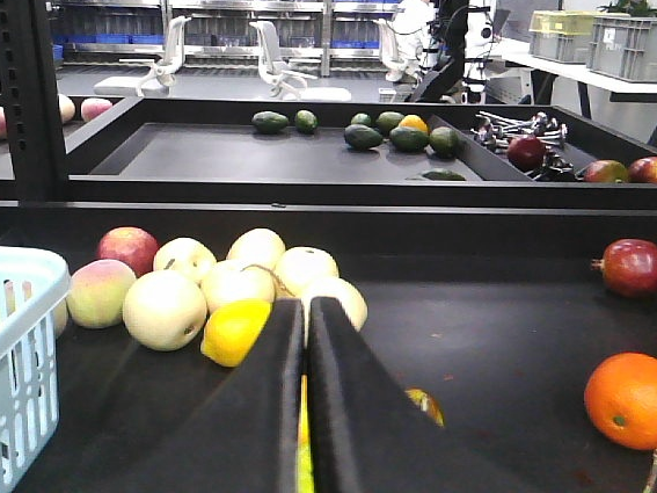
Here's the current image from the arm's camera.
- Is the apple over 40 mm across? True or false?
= true
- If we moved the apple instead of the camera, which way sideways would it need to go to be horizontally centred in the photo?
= right
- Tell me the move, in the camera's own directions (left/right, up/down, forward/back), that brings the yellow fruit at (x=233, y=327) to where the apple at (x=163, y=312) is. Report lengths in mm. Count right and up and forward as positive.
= -73, 11, 20
